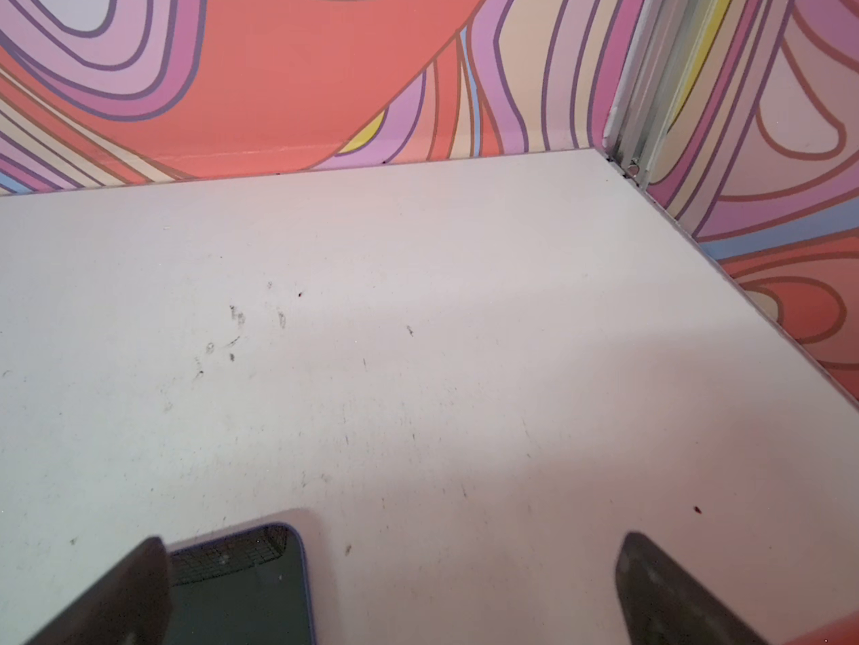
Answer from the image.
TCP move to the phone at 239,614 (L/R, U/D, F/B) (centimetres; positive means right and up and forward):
[-5.5, -7.2, 3.2]
